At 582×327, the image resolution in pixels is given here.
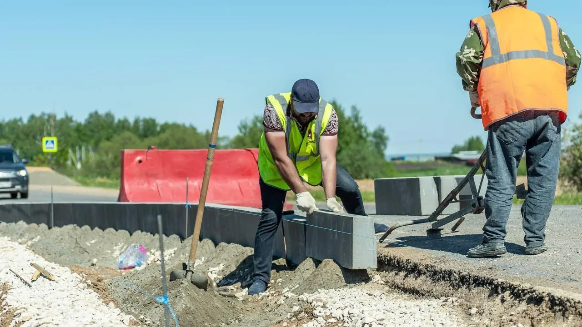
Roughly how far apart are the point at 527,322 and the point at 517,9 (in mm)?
2474

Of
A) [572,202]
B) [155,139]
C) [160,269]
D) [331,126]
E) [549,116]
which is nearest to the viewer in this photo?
[549,116]

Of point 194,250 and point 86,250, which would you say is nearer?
point 194,250

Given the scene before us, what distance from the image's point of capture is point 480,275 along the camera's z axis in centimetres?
482

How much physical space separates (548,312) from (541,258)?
1.31 m

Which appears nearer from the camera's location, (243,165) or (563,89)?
(563,89)

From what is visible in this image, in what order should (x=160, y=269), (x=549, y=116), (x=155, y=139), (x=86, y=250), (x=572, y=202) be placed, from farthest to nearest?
(x=155, y=139), (x=572, y=202), (x=86, y=250), (x=160, y=269), (x=549, y=116)

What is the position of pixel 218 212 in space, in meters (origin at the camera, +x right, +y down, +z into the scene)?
(-0.95, 0.64, 8.93)

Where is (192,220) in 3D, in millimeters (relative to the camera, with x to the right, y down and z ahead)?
(-1361, 789, 9469)

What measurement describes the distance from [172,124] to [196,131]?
37.8 feet

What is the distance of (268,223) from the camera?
6.49 m

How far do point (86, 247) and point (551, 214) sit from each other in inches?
259

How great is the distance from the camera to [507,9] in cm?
532

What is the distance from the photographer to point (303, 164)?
21.0ft

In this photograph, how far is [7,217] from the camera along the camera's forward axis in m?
12.2

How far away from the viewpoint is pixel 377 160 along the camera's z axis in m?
53.0

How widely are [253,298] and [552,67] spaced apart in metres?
3.30

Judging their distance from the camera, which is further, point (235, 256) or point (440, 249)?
point (235, 256)

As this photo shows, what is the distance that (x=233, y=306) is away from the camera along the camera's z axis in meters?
6.16

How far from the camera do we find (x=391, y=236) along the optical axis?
7.50 metres

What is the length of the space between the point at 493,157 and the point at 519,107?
0.45 meters

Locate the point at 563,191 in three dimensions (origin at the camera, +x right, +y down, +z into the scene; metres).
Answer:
(9.26, 0.95, 23.25)

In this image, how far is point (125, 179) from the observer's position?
1277 centimetres
